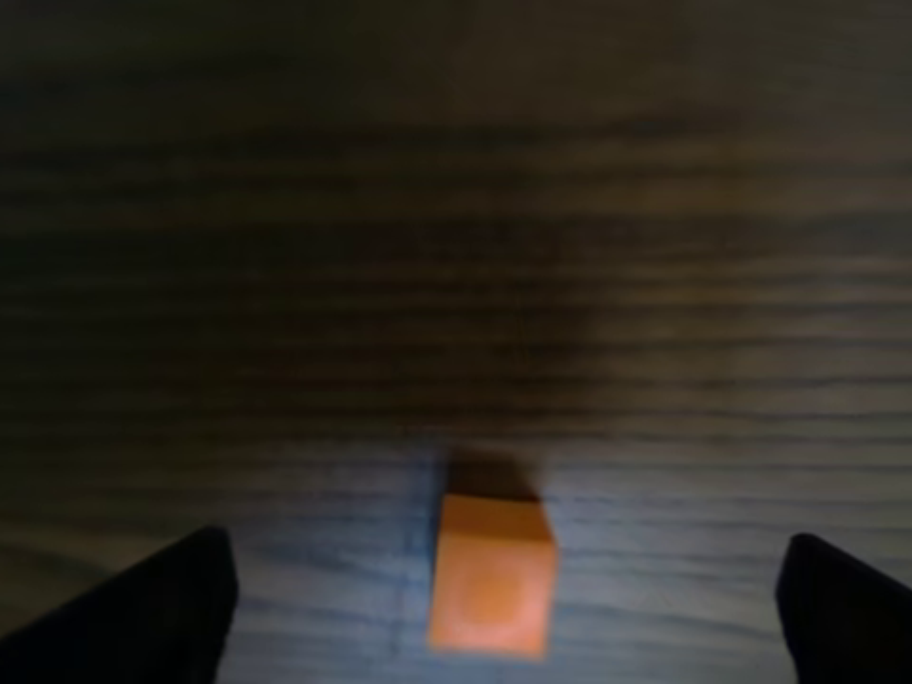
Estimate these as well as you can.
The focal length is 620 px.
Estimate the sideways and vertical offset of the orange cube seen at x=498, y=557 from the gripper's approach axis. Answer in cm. The gripper should go 0.1 centimeters left and 2.4 centimeters down.
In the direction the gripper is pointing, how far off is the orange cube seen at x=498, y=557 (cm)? Roughly 2.6 centimeters ahead of the tips.
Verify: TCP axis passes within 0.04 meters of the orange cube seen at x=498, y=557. yes
